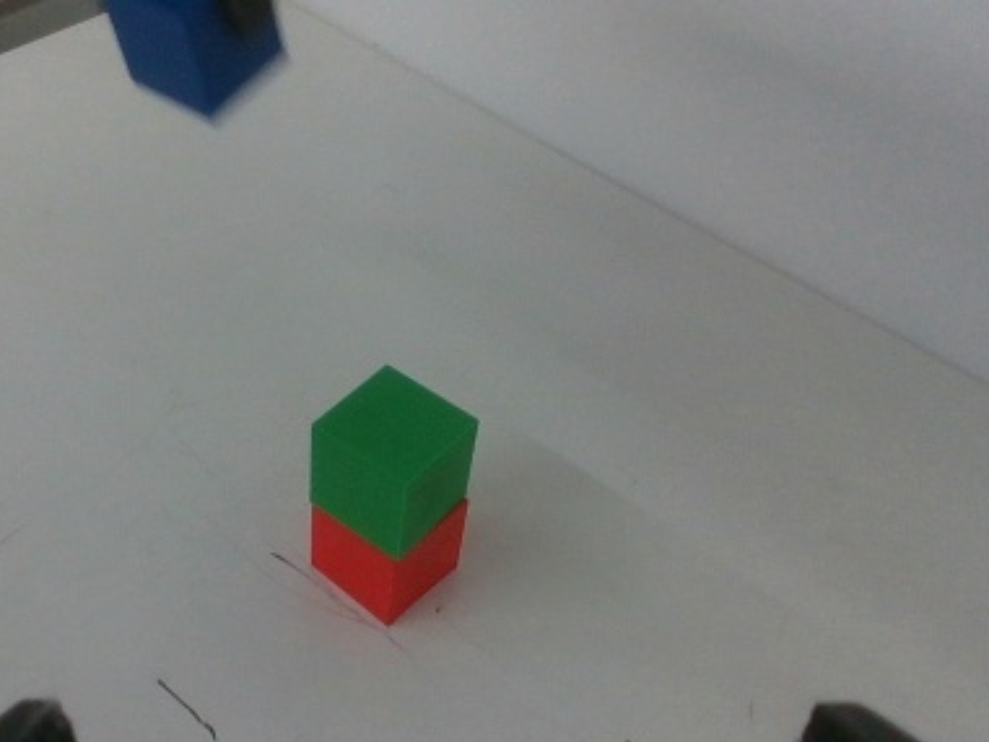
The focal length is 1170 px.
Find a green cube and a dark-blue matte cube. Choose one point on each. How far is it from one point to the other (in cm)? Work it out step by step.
Green cube: at (395, 437), depth ≈ 47.1 cm
Dark-blue matte cube: at (193, 50), depth ≈ 43.5 cm
Difference in the image plane ≈ 16.1 cm
Depth difference = 47.1 - 43.5 = 3.6 cm
Total distance = √(difference in the image plane² + depth difference²) = √(16.1² + 3.6²) = 16.5 cm
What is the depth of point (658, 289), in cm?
70.9
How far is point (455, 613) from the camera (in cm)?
54.0
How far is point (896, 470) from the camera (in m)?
0.621
